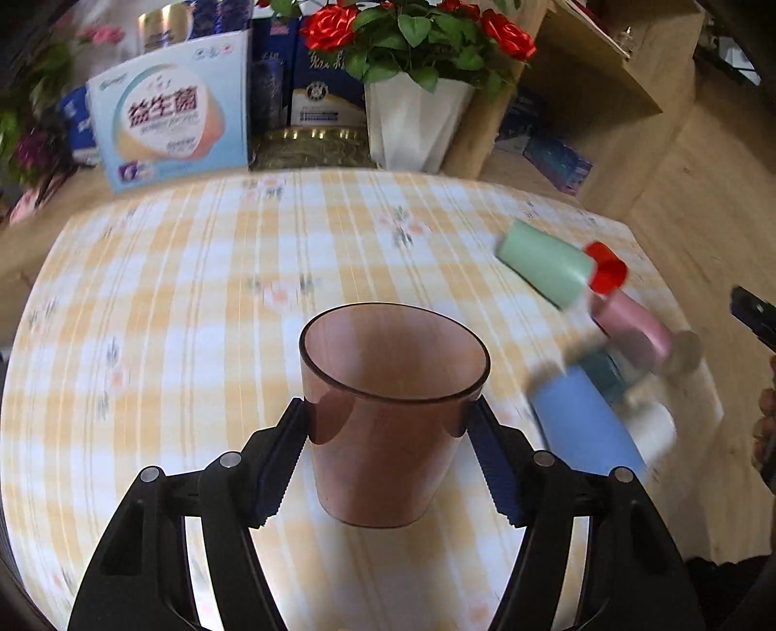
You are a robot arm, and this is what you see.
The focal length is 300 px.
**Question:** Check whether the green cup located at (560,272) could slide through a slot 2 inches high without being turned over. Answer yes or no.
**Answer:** No.

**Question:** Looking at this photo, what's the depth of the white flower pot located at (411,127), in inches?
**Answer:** About 14.4 inches.

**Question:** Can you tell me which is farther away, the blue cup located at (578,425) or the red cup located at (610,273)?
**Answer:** The red cup.

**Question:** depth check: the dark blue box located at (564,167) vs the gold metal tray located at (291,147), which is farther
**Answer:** The dark blue box.

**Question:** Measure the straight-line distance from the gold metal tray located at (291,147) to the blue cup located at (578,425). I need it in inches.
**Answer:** About 22.9 inches.

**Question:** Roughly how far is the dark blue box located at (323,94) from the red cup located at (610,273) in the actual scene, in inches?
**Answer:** About 24.9 inches.

